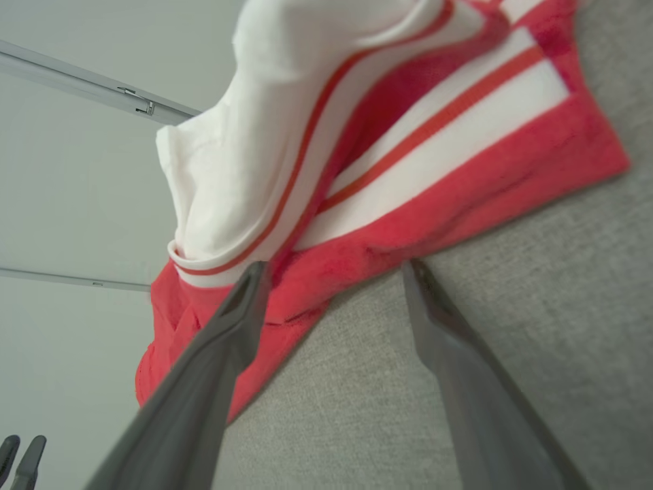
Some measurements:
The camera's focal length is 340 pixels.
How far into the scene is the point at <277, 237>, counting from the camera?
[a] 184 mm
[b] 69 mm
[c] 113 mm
c

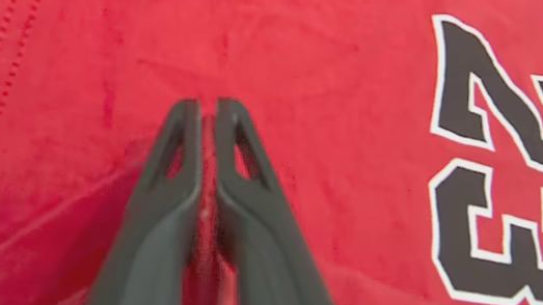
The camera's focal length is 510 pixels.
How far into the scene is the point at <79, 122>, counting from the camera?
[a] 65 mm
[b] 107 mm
b

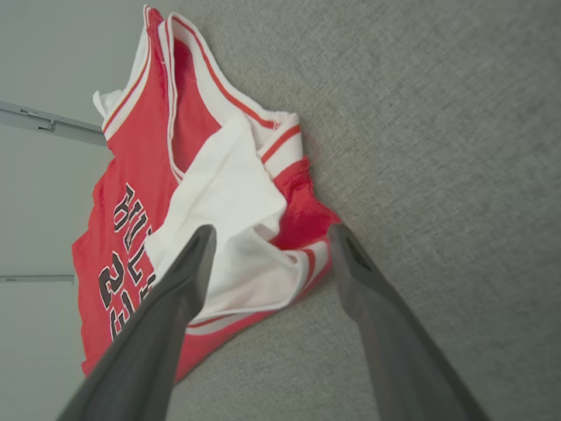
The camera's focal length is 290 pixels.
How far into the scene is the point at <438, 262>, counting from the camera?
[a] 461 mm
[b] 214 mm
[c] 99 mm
c

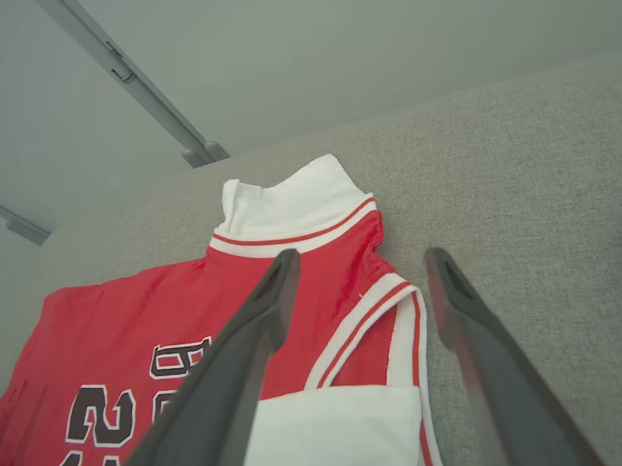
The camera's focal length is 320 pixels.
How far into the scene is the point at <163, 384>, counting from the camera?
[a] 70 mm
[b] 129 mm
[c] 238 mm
c

